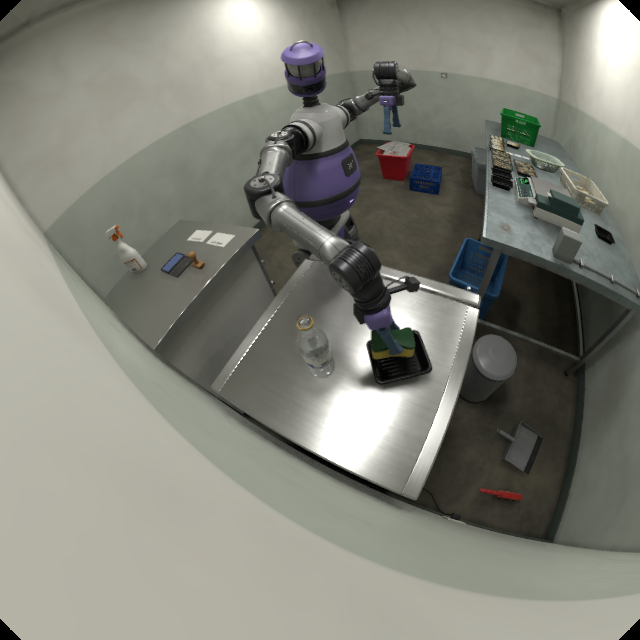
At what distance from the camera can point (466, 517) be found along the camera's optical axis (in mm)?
939

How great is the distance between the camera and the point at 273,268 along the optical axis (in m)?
2.241

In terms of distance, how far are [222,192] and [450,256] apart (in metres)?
2.052

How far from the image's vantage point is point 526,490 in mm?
911

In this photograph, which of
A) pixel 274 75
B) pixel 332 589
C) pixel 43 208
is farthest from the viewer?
pixel 274 75

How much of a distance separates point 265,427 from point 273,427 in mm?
967

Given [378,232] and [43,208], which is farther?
[378,232]

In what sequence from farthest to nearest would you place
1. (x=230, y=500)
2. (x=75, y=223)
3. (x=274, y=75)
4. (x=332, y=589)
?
1. (x=274, y=75)
2. (x=75, y=223)
3. (x=230, y=500)
4. (x=332, y=589)

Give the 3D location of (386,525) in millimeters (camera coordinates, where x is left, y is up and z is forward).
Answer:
(-58, -179, 176)

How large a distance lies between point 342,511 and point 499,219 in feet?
4.308

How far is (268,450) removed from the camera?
0.357 meters

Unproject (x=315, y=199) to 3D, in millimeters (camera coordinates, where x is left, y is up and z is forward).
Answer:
(18, 483, 983)

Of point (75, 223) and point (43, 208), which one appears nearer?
point (43, 208)

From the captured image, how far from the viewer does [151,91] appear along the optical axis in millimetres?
1079

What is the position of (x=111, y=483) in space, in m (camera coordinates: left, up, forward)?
(0.043, -0.034, 0.035)

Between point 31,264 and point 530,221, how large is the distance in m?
1.587

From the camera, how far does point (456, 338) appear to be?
62.9cm

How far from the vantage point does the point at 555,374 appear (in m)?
1.224

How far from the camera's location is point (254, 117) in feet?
6.445

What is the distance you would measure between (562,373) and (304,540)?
2.004 m

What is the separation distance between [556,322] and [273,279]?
2.309m

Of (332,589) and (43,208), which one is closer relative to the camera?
(332,589)

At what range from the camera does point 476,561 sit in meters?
0.112
